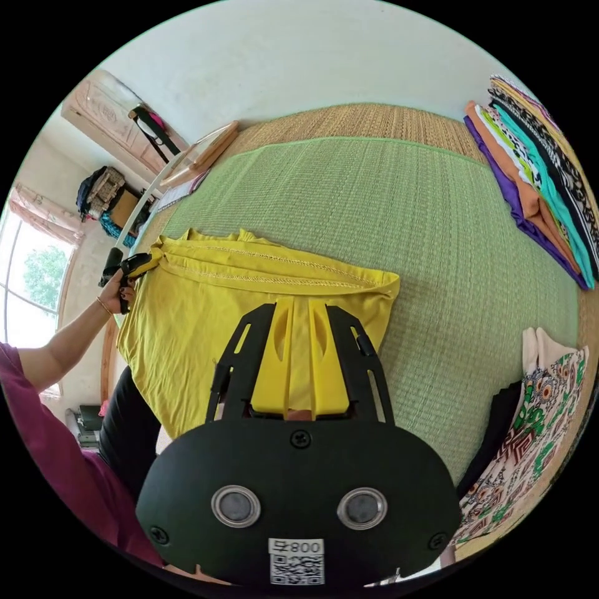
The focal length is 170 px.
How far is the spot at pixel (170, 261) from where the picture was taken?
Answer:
Approx. 42.5 cm.
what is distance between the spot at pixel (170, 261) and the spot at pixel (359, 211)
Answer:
Approx. 51.3 cm.
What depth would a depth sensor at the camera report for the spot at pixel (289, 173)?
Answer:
Approx. 36.8 cm.
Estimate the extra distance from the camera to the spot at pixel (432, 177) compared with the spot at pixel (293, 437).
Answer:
Approx. 19.1 cm.
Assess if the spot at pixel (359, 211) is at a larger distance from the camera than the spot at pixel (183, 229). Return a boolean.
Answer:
False
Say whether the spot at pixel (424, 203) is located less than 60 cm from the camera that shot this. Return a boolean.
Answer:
True
